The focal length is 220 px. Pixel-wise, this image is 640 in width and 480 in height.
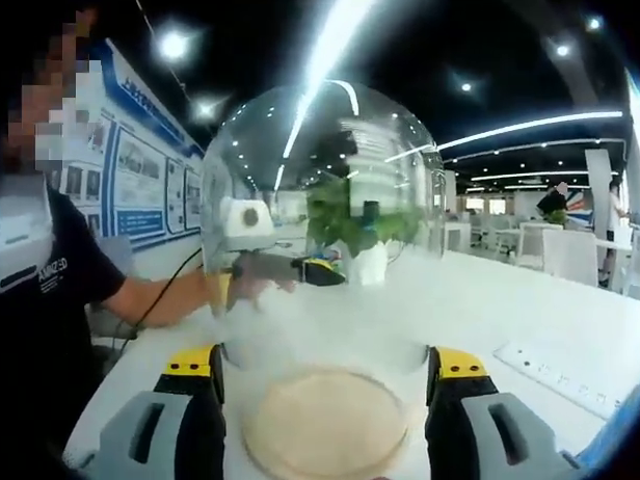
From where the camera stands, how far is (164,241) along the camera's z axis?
225.8cm

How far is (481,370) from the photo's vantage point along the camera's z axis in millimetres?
61

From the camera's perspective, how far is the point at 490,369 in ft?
0.611

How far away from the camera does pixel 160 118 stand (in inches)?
74.32

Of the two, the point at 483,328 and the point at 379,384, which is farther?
the point at 483,328

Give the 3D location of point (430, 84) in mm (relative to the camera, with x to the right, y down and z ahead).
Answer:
(1447, -2078, 2091)

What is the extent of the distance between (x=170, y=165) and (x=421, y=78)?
139.87 inches

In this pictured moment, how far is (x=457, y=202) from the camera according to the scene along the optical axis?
4.984 m

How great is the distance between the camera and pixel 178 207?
272.8cm

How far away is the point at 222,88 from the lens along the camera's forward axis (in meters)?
2.295

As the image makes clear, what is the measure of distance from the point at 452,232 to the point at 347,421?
4112 millimetres

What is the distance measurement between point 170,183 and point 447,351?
10.817 ft

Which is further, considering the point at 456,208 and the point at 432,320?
the point at 456,208

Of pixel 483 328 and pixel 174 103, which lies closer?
pixel 483 328

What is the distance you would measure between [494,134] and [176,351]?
4.631 m

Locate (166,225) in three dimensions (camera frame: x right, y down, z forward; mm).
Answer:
(-2000, -188, 2349)

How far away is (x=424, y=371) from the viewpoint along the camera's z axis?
22.3cm
